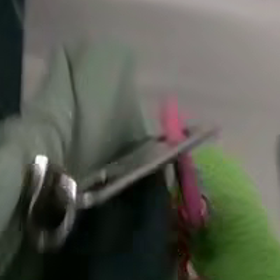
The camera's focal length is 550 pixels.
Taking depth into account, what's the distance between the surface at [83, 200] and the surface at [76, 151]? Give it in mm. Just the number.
12
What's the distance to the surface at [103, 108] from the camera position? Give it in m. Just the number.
0.09
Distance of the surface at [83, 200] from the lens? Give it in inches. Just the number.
3
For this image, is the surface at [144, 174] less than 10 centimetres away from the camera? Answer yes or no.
yes
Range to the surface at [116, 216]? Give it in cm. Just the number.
7
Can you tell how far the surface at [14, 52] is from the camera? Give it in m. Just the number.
0.10
